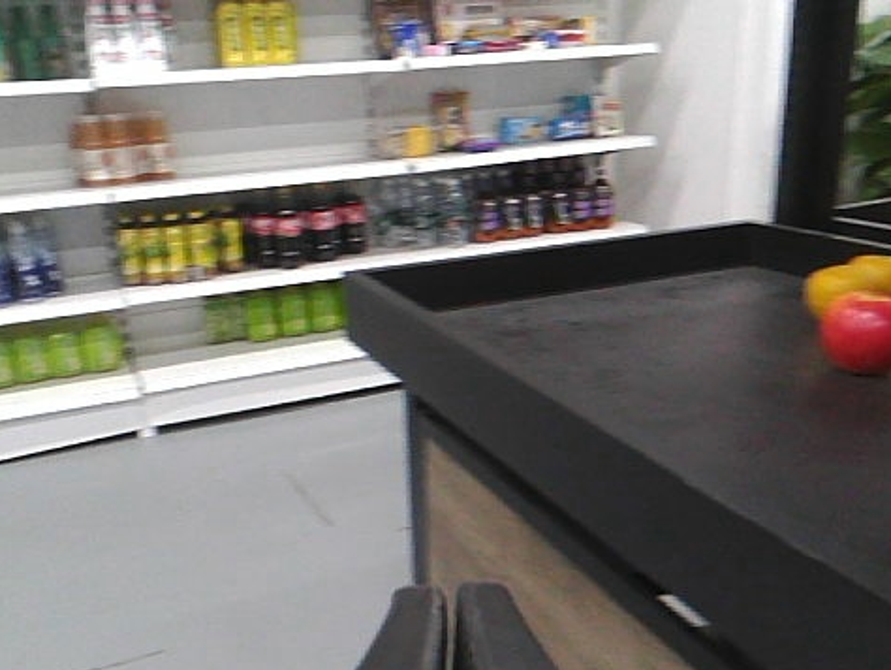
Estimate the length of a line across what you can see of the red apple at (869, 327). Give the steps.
Physical size ≈ 8.6 cm
Edges: (869, 292), (869, 373)
Apparent size = 373 - 292 = 81 px
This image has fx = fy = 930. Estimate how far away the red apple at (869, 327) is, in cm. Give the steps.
Depth = focal length × physical size / apparent size = 930 × 8.6 / 81 = 98.7 cm
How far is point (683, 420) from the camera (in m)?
0.918
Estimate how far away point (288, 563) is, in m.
2.050
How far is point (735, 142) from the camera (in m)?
3.009
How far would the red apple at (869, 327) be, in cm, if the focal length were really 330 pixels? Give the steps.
Depth = focal length × physical size / apparent size = 330 × 8.6 / 81 = 35.0 cm
